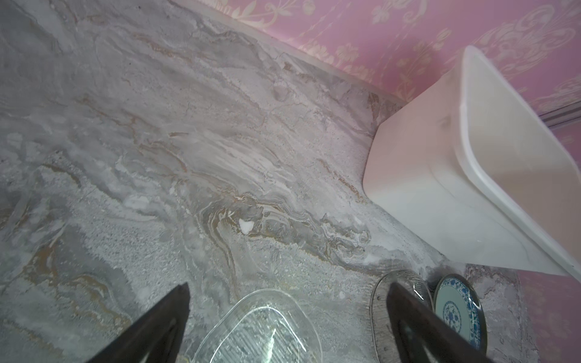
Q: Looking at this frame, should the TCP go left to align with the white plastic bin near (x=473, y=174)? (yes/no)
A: No.
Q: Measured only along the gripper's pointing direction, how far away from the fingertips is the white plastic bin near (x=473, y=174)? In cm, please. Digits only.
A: 13.1
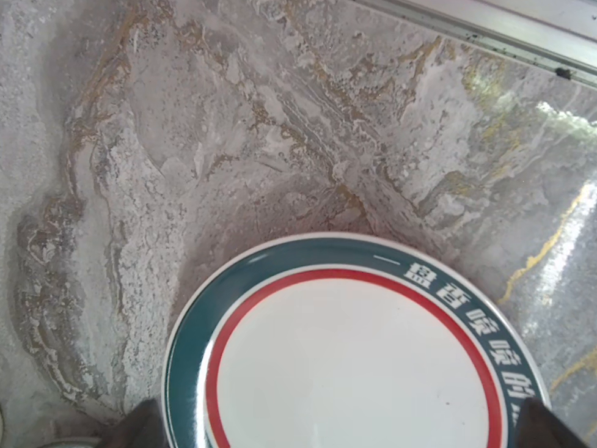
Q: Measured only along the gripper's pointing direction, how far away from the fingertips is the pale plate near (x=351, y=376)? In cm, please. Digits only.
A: 7.9
